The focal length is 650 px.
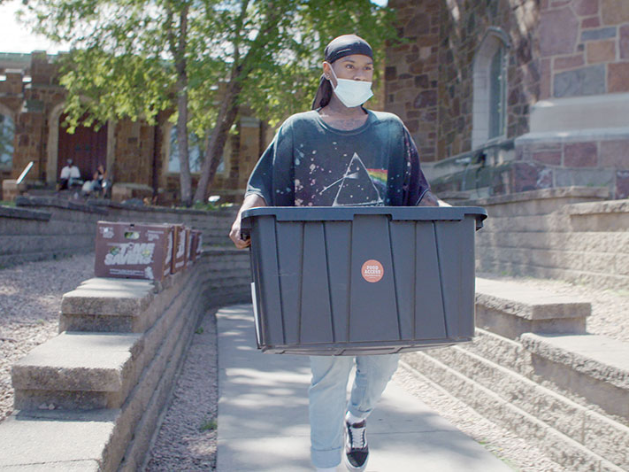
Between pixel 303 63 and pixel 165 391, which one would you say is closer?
pixel 165 391

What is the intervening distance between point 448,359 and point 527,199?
3.16 m

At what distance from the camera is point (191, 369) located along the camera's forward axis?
6.01m

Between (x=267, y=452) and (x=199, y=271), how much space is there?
6.12 metres

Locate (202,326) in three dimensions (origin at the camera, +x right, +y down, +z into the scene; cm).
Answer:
(-154, 124, 889)

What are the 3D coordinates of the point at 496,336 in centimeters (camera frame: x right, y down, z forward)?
(121, 67, 427)

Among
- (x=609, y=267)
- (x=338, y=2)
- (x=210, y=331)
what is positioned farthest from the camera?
(x=338, y=2)

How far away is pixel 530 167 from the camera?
9.91 metres

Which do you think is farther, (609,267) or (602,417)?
(609,267)

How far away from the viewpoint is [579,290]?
6214 millimetres

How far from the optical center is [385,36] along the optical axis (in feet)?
52.3

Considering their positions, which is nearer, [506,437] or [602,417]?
[602,417]

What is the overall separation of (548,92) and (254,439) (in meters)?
8.26

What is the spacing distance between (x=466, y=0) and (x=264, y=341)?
13.2m

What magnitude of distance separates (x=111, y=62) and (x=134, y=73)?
0.62 m

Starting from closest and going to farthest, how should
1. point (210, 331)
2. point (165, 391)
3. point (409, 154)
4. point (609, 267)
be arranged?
1. point (409, 154)
2. point (165, 391)
3. point (609, 267)
4. point (210, 331)

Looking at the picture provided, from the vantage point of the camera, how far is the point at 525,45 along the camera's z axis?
36.0 ft

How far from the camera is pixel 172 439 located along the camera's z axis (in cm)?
393

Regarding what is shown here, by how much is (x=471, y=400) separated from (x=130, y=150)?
2277 centimetres

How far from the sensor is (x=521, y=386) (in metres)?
3.81

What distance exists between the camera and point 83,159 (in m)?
25.4

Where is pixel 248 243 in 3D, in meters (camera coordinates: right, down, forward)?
(-0.25, 0.03, 2.49)

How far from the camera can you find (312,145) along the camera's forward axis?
2784mm
